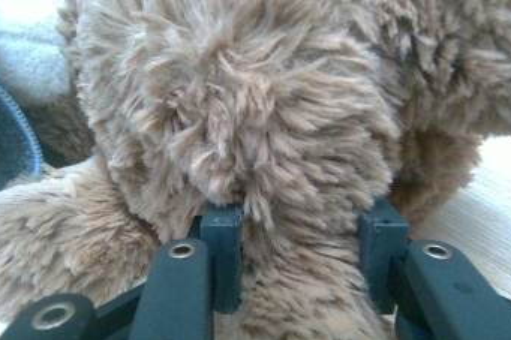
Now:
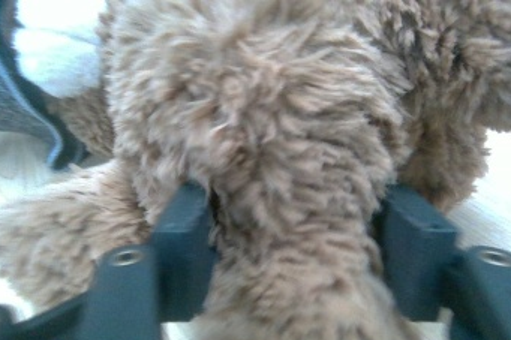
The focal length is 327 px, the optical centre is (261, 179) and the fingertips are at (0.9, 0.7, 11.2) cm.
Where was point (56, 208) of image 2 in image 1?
[24, 212]
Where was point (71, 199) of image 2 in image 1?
[41, 202]
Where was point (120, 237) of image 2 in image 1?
[97, 243]
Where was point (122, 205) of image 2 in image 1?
[99, 208]
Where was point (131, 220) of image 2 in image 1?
[109, 224]
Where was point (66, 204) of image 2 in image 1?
[36, 207]
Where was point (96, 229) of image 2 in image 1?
[70, 235]
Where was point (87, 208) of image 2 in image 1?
[60, 212]
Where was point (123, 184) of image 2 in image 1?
[101, 185]
